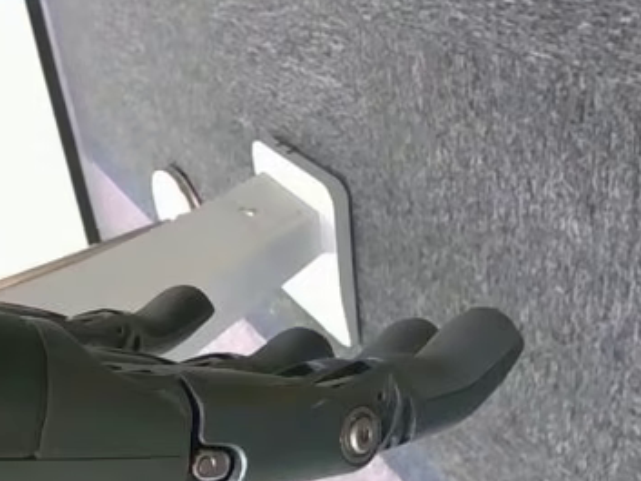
point (349, 209) depth (from camera)	55.0 inches.
point (456, 284) vs point (581, 100) farther	Point (456, 284).
depth at point (571, 118)	32.9 inches.
d(point (581, 100), point (574, 173))	3.4 inches.
point (316, 176) distance from lens	56.2 inches.
point (574, 173) depth estimate	34.0 inches.
point (246, 155) depth (from camera)	69.5 inches.
